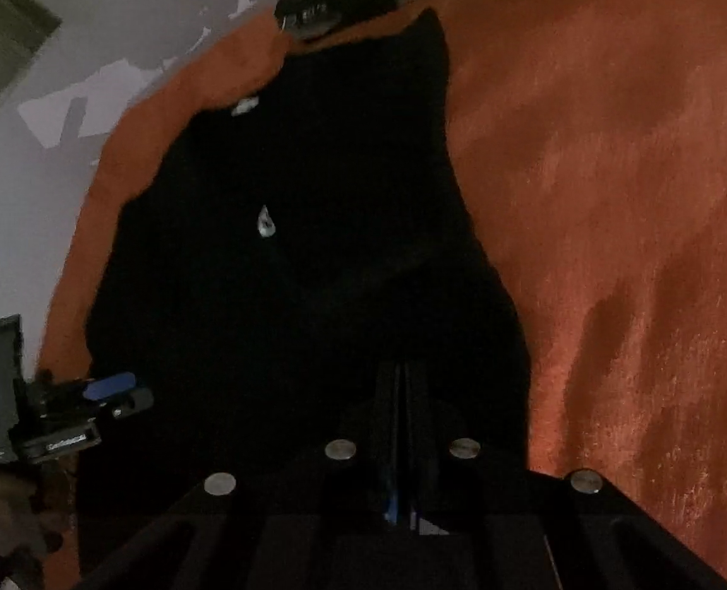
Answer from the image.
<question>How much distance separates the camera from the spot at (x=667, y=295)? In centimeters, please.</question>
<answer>Its depth is about 13.1 cm.</answer>
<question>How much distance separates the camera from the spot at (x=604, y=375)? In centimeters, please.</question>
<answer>Its depth is about 14.0 cm.</answer>
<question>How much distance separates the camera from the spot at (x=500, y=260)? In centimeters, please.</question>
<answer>Its depth is about 18.5 cm.</answer>
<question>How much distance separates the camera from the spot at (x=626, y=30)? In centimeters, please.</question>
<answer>Its depth is about 17.0 cm.</answer>
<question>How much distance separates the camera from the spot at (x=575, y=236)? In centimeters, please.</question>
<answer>Its depth is about 16.2 cm.</answer>
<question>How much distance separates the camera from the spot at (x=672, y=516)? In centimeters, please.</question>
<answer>Its depth is about 10.2 cm.</answer>
